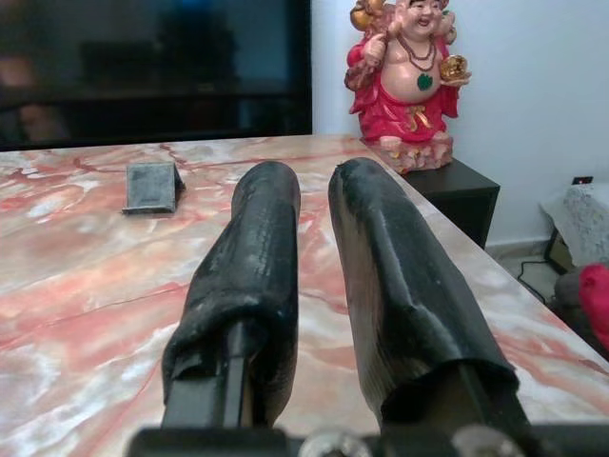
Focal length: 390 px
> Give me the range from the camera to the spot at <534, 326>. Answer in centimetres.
29.7
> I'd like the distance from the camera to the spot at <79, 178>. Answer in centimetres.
58.2
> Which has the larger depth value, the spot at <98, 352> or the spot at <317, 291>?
spot at <317, 291>
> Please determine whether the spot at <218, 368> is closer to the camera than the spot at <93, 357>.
Yes.
